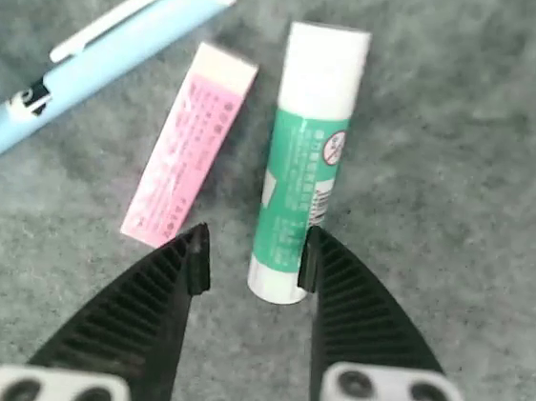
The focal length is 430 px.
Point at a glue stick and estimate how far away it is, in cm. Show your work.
Location: (308, 154)
Endpoints: (268, 157), (337, 171)
Span in pixels = sqrt((337 - 268)^2 + (171 - 157)^2) = 70 px
Actual span ≈ 2.0 cm
Distance = focal length * actual span / span in pixels = 430 * 2.0 / 70 = 12.3 cm
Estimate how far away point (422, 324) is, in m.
0.157
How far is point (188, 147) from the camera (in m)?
0.115
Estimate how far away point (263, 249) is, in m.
0.131
